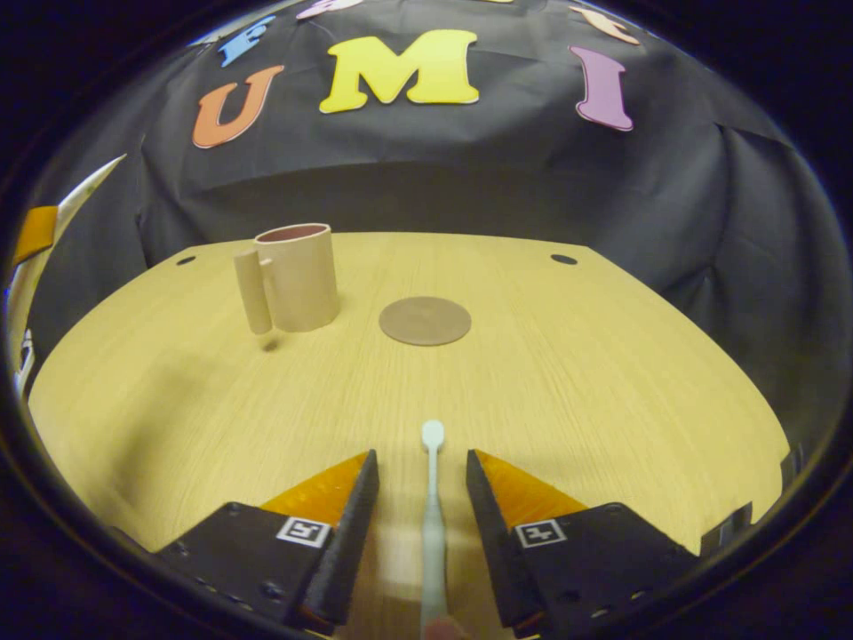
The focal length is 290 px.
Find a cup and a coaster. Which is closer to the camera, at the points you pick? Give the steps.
Cup: pixel (293, 276), depth ~ 22.9 cm
Coaster: pixel (425, 321), depth ~ 28.2 cm
Compare the depths: 22.9 < 28.2
Answer: cup
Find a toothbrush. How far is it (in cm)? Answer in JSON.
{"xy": [433, 515], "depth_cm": 11.2}
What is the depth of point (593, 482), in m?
0.126
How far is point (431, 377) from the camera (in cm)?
21.3
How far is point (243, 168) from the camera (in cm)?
48.6
